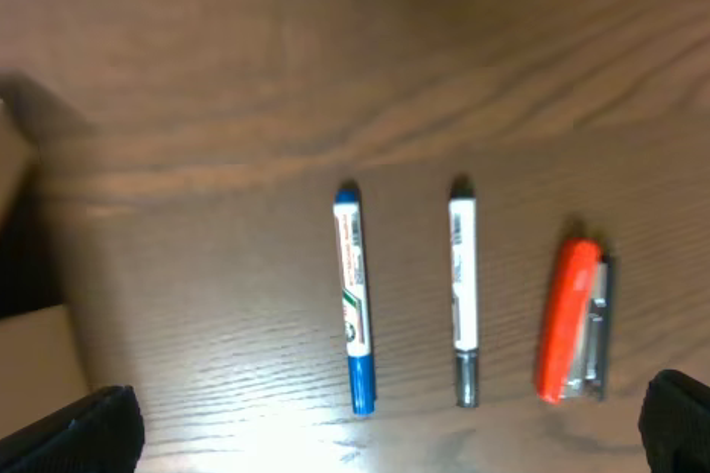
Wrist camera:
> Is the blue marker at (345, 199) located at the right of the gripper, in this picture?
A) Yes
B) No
B)
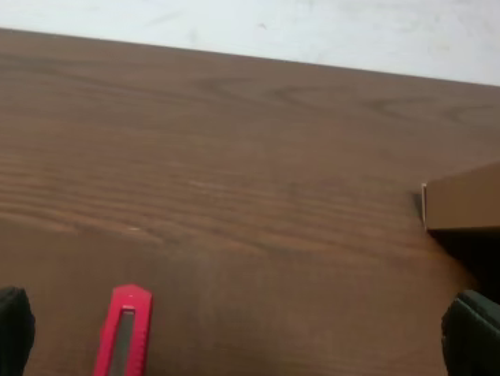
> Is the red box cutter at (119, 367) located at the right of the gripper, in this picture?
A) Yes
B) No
B)
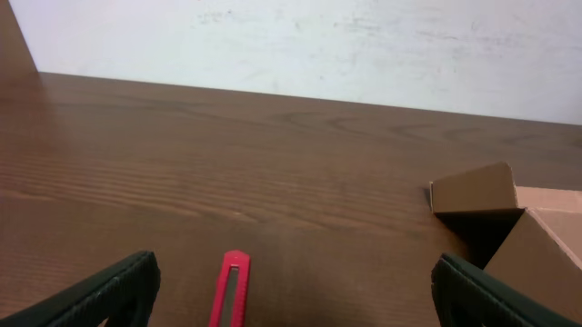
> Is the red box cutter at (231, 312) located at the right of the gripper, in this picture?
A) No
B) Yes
A)
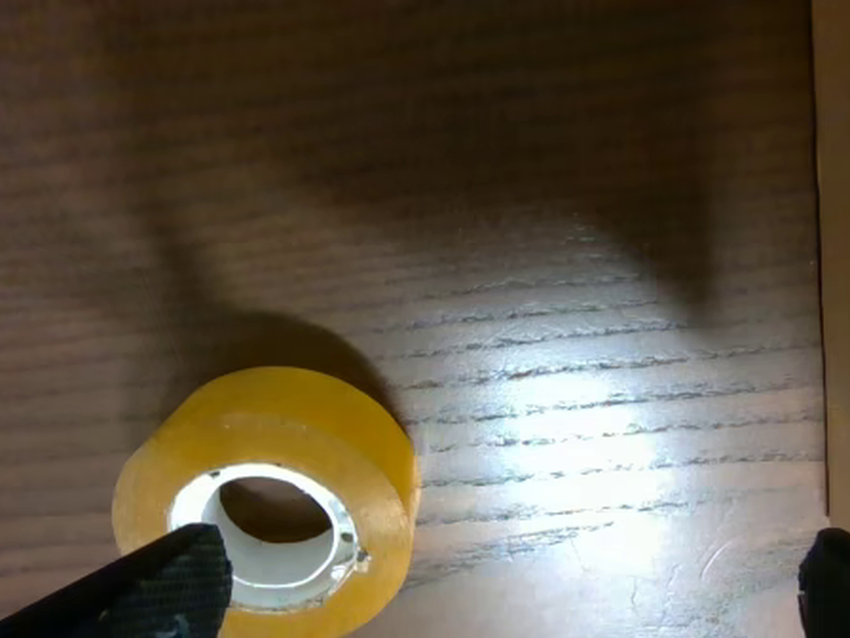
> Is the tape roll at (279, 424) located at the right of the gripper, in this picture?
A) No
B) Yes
A)
